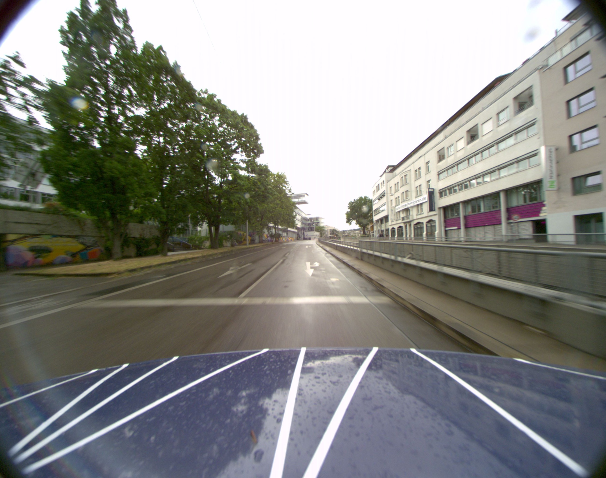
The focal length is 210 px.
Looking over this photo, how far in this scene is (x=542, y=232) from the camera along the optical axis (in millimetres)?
24088

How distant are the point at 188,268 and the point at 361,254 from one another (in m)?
10.0

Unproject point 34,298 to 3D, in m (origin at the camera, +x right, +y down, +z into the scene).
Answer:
(-8.25, 1.76, 6.49)

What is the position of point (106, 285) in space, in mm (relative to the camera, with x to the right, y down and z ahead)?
(-7612, 1710, 8193)

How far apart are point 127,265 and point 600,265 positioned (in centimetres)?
2235

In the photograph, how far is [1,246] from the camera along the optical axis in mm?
13679

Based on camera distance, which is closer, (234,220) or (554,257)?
(554,257)

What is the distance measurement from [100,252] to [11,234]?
5.30 meters

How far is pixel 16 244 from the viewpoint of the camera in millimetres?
13844

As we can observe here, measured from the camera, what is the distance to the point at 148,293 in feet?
22.2

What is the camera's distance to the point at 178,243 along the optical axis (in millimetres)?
34327

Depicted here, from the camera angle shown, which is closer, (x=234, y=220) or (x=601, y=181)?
(x=601, y=181)

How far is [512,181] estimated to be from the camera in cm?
2313

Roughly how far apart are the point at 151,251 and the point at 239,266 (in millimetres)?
16958

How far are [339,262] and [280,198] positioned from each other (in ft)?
83.5

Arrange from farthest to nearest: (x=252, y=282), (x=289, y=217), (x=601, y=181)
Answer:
(x=289, y=217), (x=601, y=181), (x=252, y=282)

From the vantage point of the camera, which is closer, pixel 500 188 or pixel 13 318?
pixel 13 318

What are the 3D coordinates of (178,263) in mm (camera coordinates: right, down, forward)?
(-8100, 1406, 13760)

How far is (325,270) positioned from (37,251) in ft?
65.8

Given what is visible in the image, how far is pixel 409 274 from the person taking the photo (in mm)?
6608

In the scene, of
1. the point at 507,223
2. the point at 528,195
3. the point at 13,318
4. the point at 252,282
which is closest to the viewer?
the point at 13,318

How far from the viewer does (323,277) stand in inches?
348

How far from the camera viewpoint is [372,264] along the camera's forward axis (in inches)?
408
